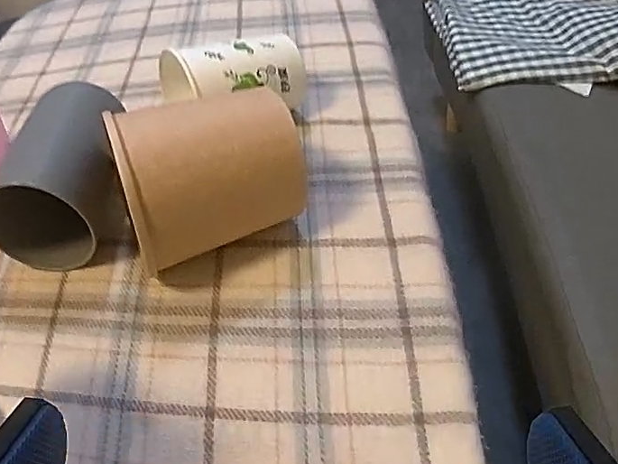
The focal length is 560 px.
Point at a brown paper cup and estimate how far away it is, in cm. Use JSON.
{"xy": [211, 174], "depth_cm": 25.2}
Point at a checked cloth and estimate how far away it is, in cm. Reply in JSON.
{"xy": [587, 23], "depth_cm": 73.9}
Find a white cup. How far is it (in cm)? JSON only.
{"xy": [211, 69], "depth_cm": 31.7}
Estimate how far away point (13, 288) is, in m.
0.298
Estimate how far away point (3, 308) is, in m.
0.290
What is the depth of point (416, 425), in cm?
23.2
